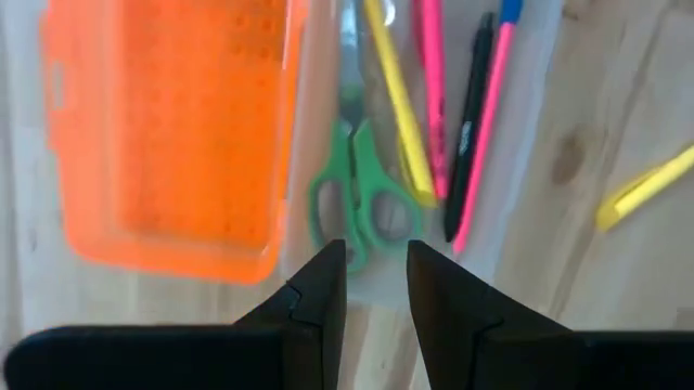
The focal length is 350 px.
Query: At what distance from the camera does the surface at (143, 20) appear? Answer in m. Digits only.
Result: 0.216
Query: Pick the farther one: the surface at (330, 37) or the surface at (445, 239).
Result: surface at (445, 239)
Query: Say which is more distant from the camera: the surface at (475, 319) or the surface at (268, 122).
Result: surface at (268, 122)
